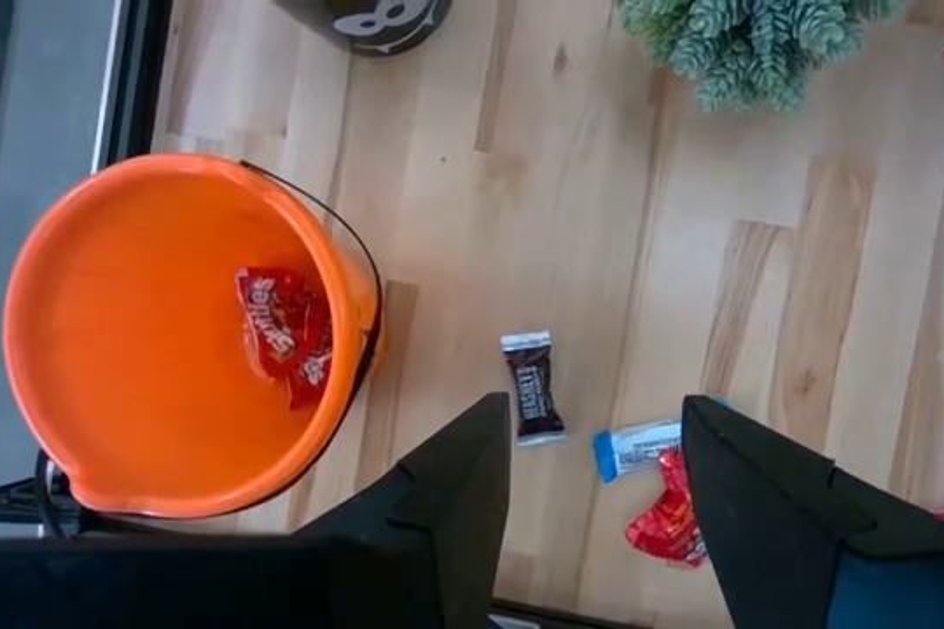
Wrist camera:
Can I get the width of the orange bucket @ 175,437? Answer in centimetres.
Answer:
roughly 16.8 centimetres
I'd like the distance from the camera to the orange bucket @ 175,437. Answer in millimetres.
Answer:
roughly 301 millimetres
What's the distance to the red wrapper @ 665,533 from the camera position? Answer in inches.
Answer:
roughly 14.0 inches
